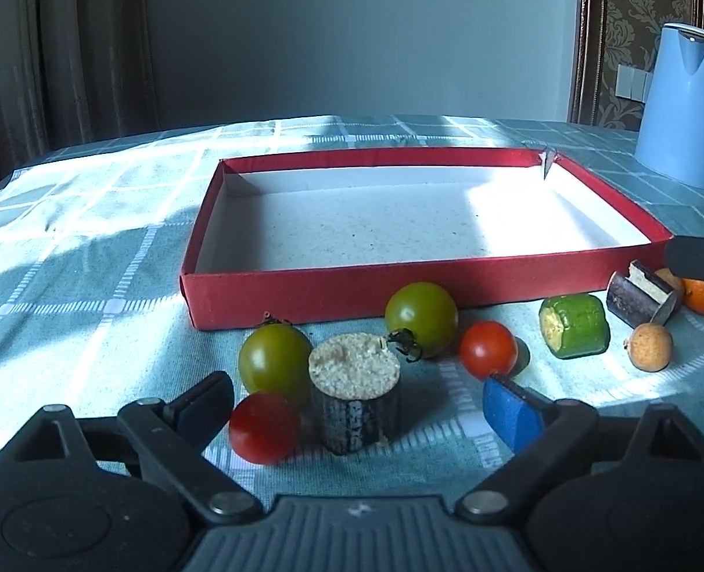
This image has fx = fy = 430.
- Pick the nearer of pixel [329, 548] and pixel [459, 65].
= pixel [329, 548]
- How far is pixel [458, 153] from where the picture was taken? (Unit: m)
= 0.382
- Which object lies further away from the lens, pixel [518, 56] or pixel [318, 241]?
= pixel [518, 56]
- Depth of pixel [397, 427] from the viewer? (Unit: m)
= 0.162
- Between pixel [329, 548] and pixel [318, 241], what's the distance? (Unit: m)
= 0.252
